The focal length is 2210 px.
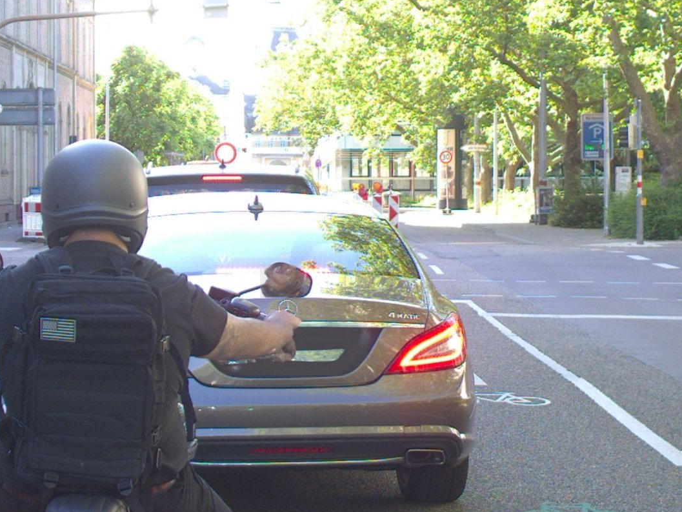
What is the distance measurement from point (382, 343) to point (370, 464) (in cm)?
52

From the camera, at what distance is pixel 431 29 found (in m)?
75.6

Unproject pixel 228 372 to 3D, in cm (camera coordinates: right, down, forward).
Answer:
(-27, 28, 529)

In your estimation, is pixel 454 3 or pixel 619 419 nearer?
pixel 619 419

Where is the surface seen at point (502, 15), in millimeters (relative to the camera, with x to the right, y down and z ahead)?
(5107, -7569, 70059)

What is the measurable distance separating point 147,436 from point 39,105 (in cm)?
6036

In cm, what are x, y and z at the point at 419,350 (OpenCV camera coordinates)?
(33, 39, 923)

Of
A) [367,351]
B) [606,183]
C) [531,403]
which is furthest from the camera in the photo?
[606,183]

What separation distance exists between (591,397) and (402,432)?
655 cm

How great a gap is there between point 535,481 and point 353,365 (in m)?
2.30

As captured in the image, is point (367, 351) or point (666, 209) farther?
point (666, 209)

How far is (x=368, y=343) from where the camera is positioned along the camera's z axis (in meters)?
9.19

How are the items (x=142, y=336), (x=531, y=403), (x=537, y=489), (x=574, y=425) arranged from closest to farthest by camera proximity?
(x=142, y=336), (x=537, y=489), (x=574, y=425), (x=531, y=403)

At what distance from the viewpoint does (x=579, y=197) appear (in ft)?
236

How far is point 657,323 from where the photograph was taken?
2401cm

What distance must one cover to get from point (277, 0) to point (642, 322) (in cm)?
2882

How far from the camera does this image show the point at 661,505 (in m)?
10.4

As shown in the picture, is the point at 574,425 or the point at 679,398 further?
the point at 679,398

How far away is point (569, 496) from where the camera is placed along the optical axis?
35.2 ft

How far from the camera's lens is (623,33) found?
5614cm

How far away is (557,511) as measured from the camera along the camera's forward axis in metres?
10.1

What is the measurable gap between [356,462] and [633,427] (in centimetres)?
490

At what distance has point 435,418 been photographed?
30.3ft
